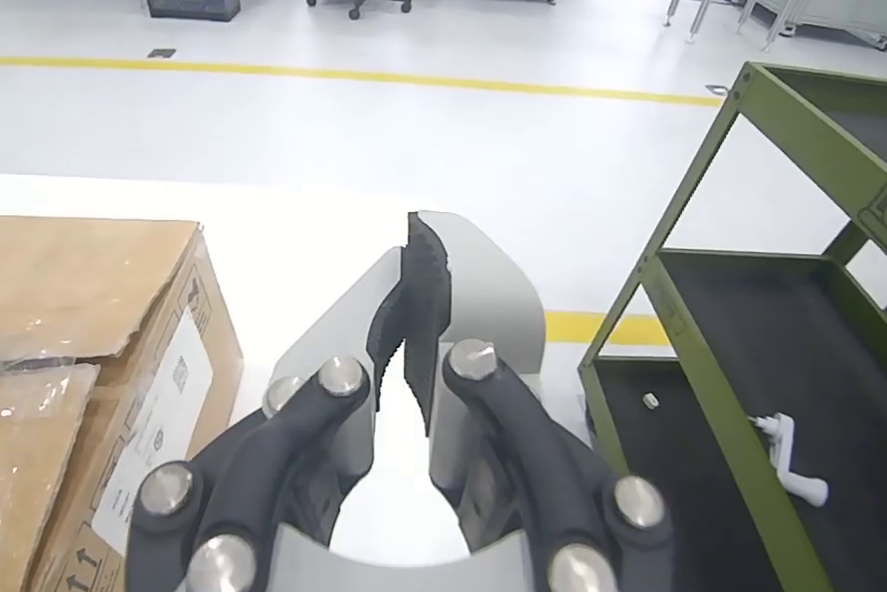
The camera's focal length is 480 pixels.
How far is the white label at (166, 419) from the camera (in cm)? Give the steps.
Physical span ≈ 12.3 cm
Opposite edges: (112, 548), (201, 340)
Span in pixels = √((201 − 112)² + (548 − 340)²) = 226 px
Depth = focal length × physical span / span in pixels = 480 × 12.3 / 226 = 26.1 cm
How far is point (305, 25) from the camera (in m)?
2.61
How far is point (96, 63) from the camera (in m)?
2.13
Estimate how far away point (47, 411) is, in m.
0.20
